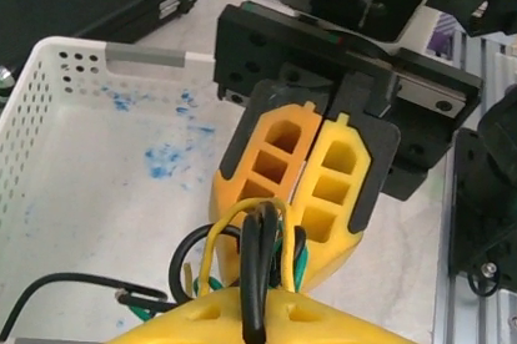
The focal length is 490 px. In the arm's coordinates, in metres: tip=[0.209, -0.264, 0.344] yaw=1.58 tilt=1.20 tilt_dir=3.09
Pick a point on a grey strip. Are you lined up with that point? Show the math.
Grey strip: pixel (118, 51)
Spot straight below the gripper: (255, 318)
Error right in the image ≈ -0.101 m
Error up in the image ≈ 0.353 m
Image right, in the arm's axes = (cos(yaw), sin(yaw)) = (cos(1.58), sin(1.58)) = (-0.009, 1.000)
Image up, in the arm's axes = (-sin(yaw), cos(yaw)) = (-1.000, -0.009)
Move = error right × image right + error up × image up = -0.101 × (-0.009, 1.000) + 0.353 × (-1.000, -0.009) = (-0.352, -0.104) m
Target = tip + move = (0.209, -0.264) + (-0.352, -0.104) = (-0.143, -0.368) m
Length of the move = √((-0.352)² + (-0.104)²) = 0.367 m
Lined up (within 0.02 m)? 0.367 ≥ 0.02, so no
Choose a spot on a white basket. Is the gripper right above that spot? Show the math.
White basket: pixel (90, 182)
Spot straight below the gripper: (255, 318)
Error right in the image ≈ -0.115 m
Error up in the image ≈ 0.251 m
Image right, in the arm's axes = (cos(yaw), sin(yaw)) = (cos(1.58), sin(1.58)) = (-0.009, 1.000)
Image up, in the arm's axes = (-sin(yaw), cos(yaw)) = (-1.000, -0.009)
Move = error right × image right + error up × image up = -0.115 × (-0.009, 1.000) + 0.251 × (-1.000, -0.009) = (-0.250, -0.117) m
Target = tip + move = (0.209, -0.264) + (-0.250, -0.117) = (-0.041, -0.381) m
Length of the move = √((-0.250)² + (-0.117)²) = 0.276 m
Lined up (within 0.02 m)? 0.276 ≥ 0.02, so no
